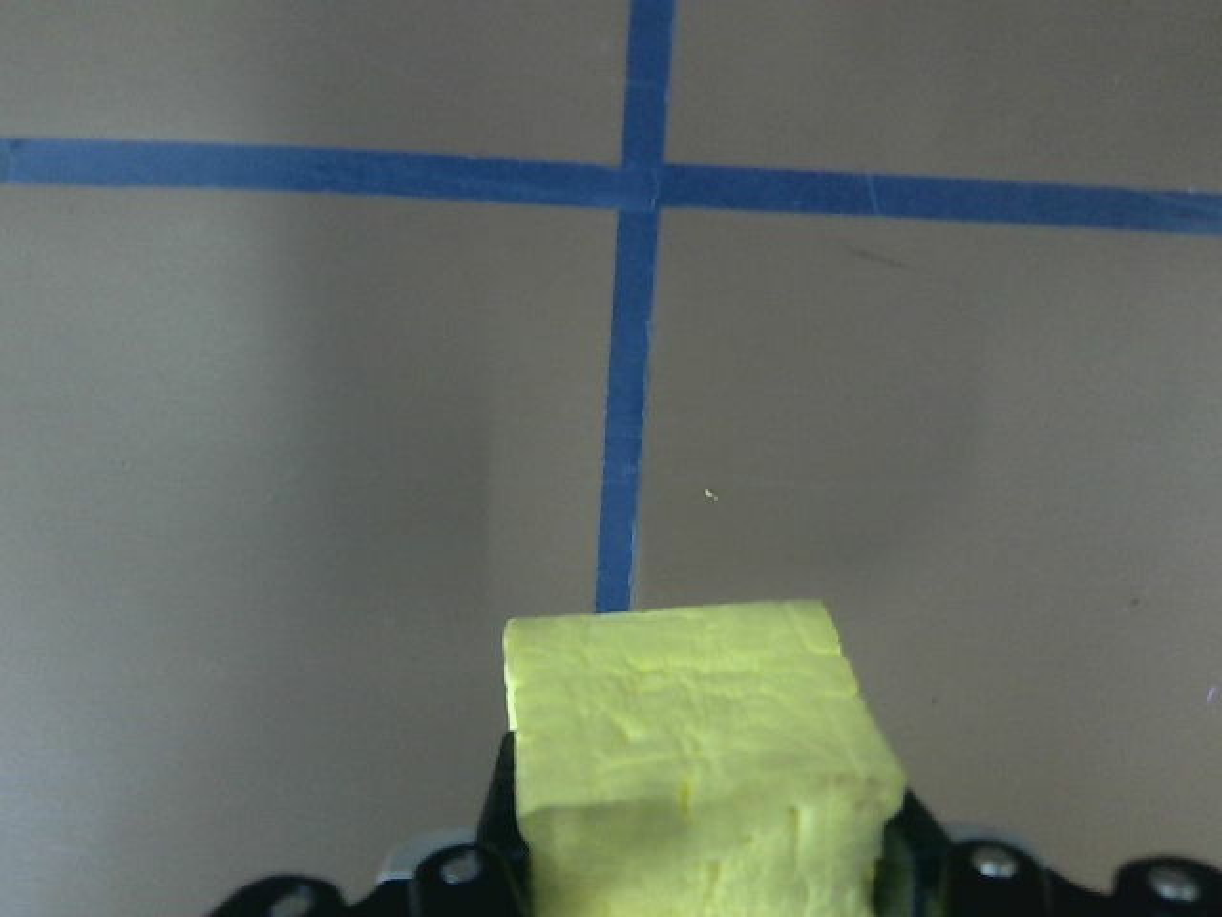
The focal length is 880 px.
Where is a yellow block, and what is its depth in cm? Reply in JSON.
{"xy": [711, 772], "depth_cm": 13.0}
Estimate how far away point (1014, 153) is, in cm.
20.9
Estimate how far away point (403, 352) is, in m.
0.219
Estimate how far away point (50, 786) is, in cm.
26.0
